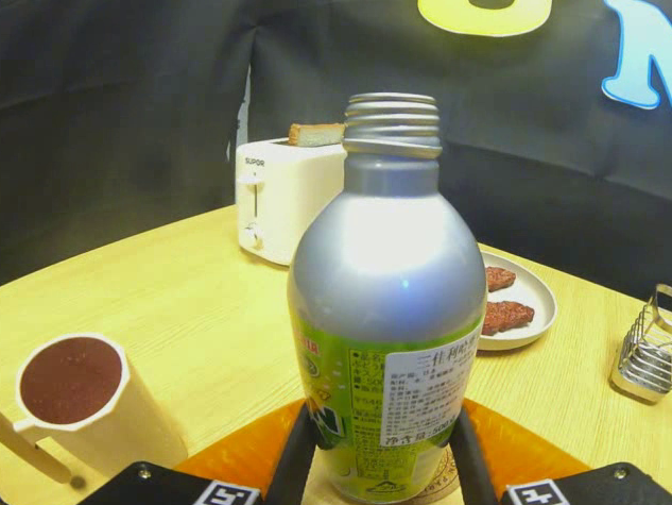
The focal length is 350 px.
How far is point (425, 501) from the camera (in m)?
0.169
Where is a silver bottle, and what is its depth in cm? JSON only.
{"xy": [385, 298], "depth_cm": 8.1}
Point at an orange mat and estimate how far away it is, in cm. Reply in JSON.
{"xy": [226, 455], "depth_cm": 9.1}
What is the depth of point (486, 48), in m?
0.498
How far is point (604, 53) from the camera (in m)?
0.382
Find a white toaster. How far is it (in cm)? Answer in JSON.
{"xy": [281, 190], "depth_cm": 39.5}
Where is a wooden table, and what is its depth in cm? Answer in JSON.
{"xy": [173, 298], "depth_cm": 37.6}
